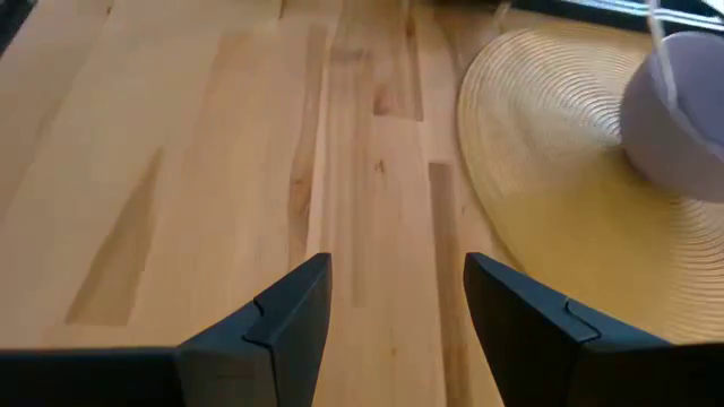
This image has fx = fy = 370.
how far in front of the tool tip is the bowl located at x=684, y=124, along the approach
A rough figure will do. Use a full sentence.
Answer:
To be level with the bowl located at x=684, y=124, the gripper must still advance 16 cm.
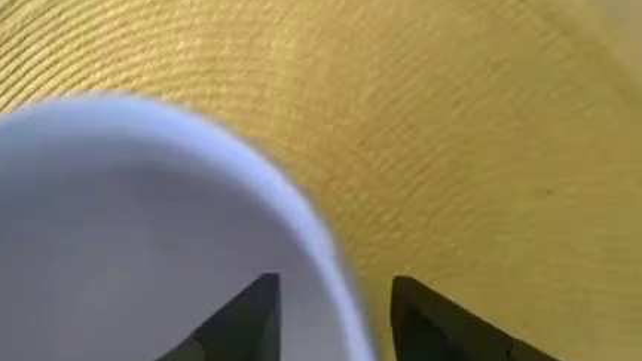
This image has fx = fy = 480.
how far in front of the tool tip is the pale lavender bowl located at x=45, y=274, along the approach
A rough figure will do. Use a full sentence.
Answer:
To be level with the pale lavender bowl located at x=45, y=274, the gripper must still advance 5 cm.
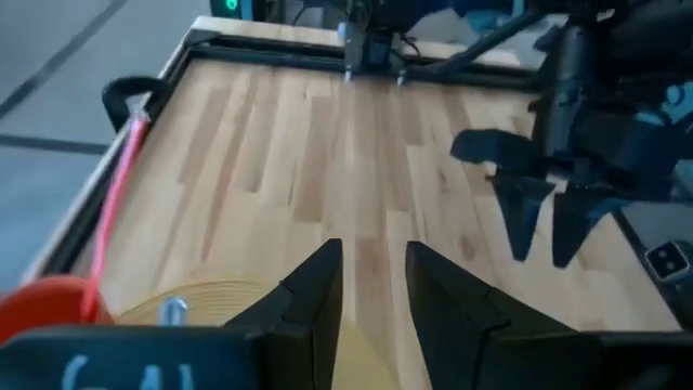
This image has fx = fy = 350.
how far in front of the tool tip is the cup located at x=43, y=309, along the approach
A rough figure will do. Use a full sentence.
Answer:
To be level with the cup located at x=43, y=309, the gripper must still advance 14 cm.
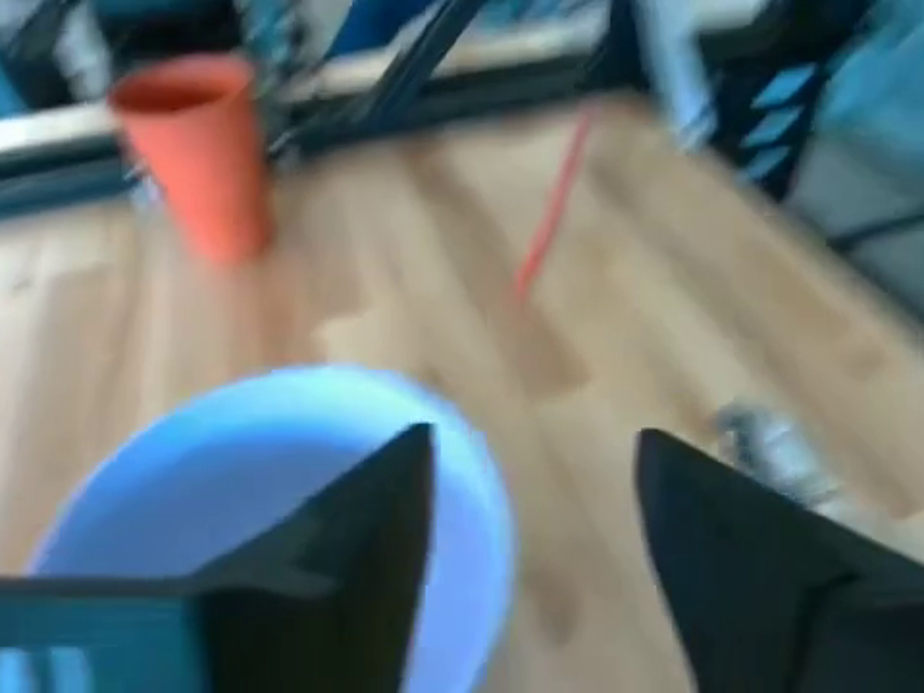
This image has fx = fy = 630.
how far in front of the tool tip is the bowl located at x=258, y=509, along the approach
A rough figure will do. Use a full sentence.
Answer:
To be level with the bowl located at x=258, y=509, the gripper must still advance 12 cm.
